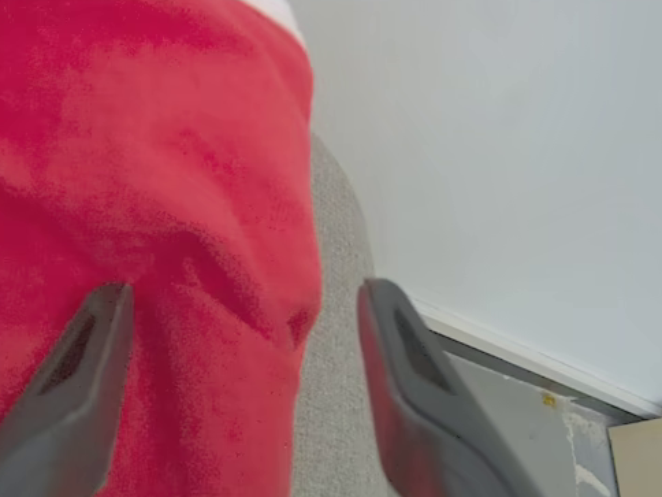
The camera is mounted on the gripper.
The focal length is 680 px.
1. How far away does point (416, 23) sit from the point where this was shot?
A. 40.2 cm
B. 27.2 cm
A. 40.2 cm
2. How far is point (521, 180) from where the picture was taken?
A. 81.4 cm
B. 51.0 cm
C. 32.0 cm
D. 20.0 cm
B. 51.0 cm
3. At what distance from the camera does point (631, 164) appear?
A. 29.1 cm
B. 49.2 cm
B. 49.2 cm
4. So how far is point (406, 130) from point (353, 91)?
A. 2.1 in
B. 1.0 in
A. 2.1 in
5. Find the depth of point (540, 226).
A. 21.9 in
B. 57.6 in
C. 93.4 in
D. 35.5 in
A. 21.9 in
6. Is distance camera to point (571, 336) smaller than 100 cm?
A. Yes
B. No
A. Yes
